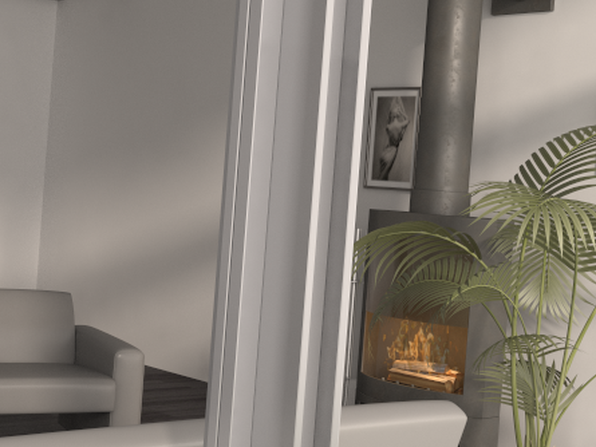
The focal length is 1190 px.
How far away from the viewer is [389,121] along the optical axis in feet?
21.9

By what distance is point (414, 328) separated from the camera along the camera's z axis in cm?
601

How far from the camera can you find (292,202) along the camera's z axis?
2.35 m

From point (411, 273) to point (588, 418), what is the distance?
4.02 ft

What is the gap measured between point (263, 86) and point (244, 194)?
0.72 feet

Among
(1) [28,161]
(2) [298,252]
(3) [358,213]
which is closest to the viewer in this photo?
(2) [298,252]

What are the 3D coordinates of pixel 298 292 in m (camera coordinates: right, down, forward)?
(0.00, 0.13, 2.32)

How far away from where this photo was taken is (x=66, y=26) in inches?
370

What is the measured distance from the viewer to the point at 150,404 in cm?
692

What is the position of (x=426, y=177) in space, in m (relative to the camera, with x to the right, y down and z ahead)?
(0.61, -0.22, 5.60)

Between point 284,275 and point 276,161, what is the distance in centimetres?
23

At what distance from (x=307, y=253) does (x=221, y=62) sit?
571 centimetres

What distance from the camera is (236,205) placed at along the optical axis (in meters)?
2.39

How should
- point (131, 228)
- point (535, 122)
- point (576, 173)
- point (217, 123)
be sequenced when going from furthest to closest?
point (131, 228), point (217, 123), point (535, 122), point (576, 173)

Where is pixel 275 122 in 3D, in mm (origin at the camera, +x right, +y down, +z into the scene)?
(-46, -204, 2393)

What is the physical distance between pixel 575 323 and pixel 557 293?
158 mm

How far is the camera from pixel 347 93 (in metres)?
2.38

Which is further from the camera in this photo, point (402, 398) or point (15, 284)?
point (15, 284)

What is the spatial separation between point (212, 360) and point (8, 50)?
724 cm

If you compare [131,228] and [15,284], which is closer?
[131,228]

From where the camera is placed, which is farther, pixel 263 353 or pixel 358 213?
pixel 358 213

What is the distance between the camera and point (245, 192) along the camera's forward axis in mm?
2366

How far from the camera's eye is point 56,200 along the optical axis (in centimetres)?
939
